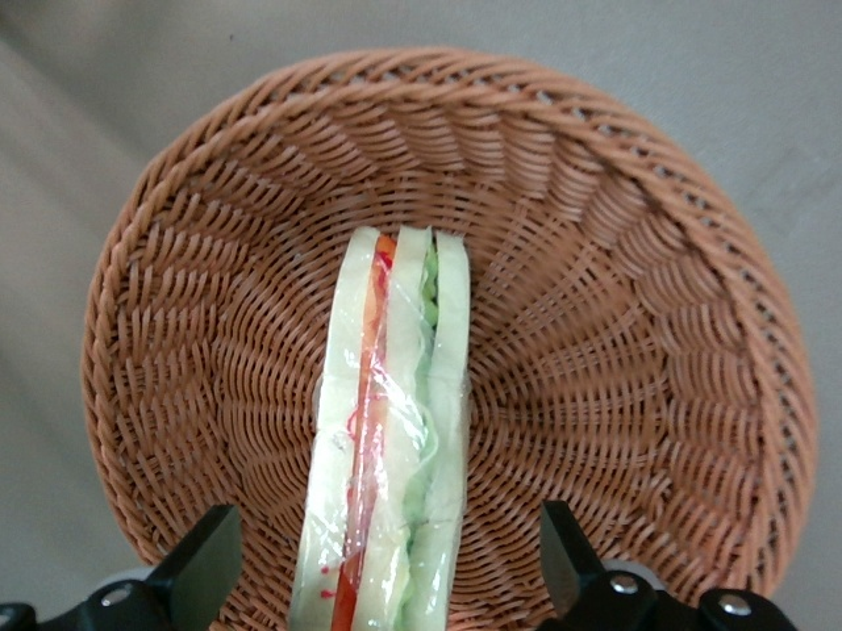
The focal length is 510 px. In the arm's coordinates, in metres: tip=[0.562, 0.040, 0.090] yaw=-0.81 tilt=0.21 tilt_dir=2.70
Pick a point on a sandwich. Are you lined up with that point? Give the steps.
Sandwich: at (394, 434)
Going straight down, the gripper lands at: (387, 486)
Error right in the picture ~ 0.002 m
Error up in the picture ~ 0.015 m
Picture right, in the arm's axes = (cos(yaw), sin(yaw)) = (cos(-0.81), sin(-0.81)) = (0.689, -0.724)
Picture up, in the arm's axes = (-sin(yaw), cos(yaw)) = (0.724, 0.689)
Move = error right * picture right + error up * picture up = 0.002 * (0.689, -0.724) + 0.015 * (0.724, 0.689) = (0.012, 0.009) m
Goal = tip + move = (0.562, 0.040) + (0.012, 0.009) = (0.574, 0.049) m
Length of the move = sqrt(0.012**2 + 0.009**2) = 0.015 m
Lined up (within 0.02 m)? 0.015 < 0.02, so yes
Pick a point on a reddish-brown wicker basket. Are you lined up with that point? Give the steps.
Reddish-brown wicker basket: at (619, 330)
Going straight down, the gripper lands at: (387, 486)
Error right in the picture ~ 0.083 m
Error up in the picture ~ 0.033 m
Picture right, in the arm's axes = (cos(yaw), sin(yaw)) = (cos(-0.81), sin(-0.81)) = (0.689, -0.724)
Picture up, in the arm's axes = (-sin(yaw), cos(yaw)) = (0.724, 0.689)
Move = error right * picture right + error up * picture up = 0.083 * (0.689, -0.724) + 0.033 * (0.724, 0.689) = (0.081, -0.037) m
Goal = tip + move = (0.562, 0.040) + (0.081, -0.037) = (0.643, 0.003) m
Length of the move = sqrt(0.081**2 + (-0.037)**2) = 0.089 m
Lined up (within 0.02 m)? 0.089 >= 0.02, so no
